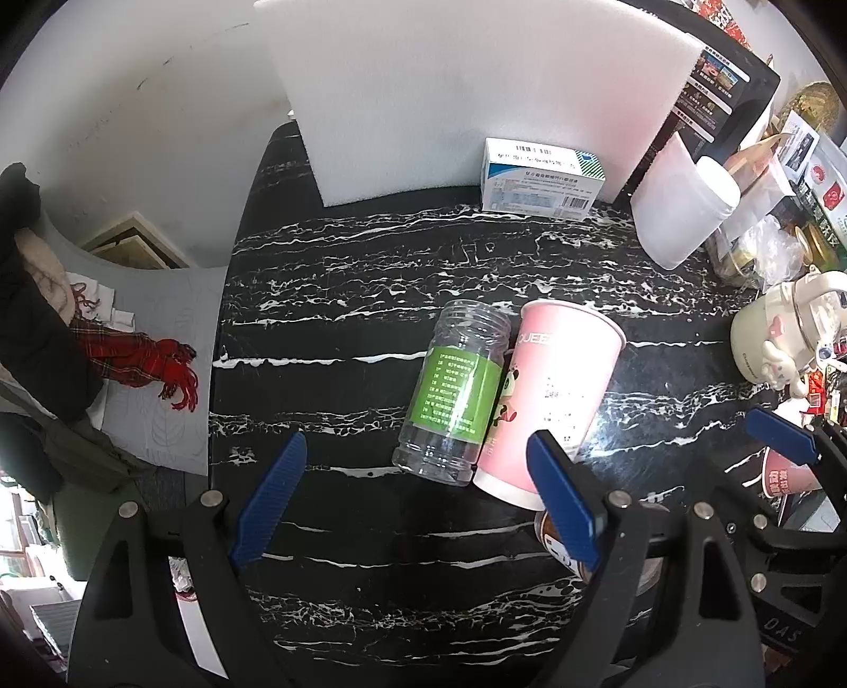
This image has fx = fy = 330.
> Tell me the width of the green label at pixel 454,400 in the real world.
1: 0.08m
2: 0.03m
3: 0.13m
4: 0.05m
4
